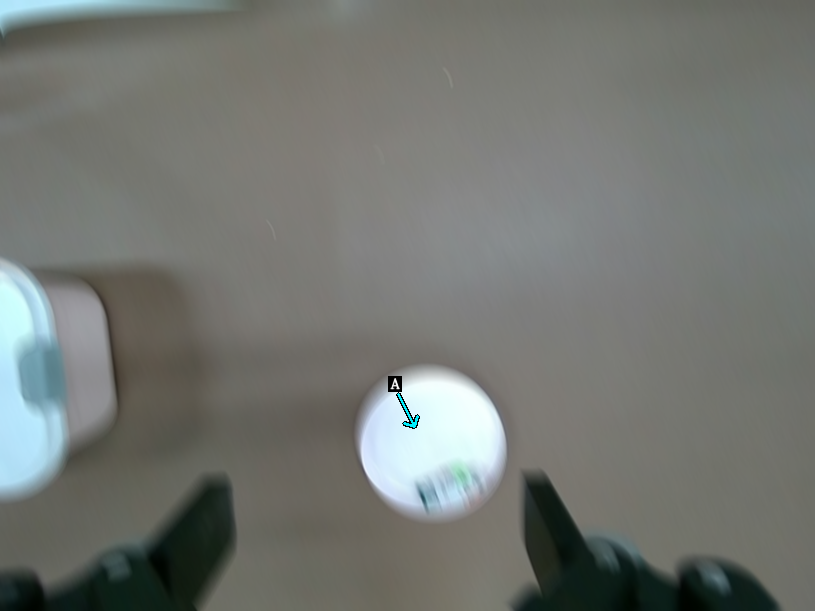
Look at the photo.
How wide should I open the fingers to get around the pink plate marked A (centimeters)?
18.5 cm
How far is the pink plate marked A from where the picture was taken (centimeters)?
63.1 cm
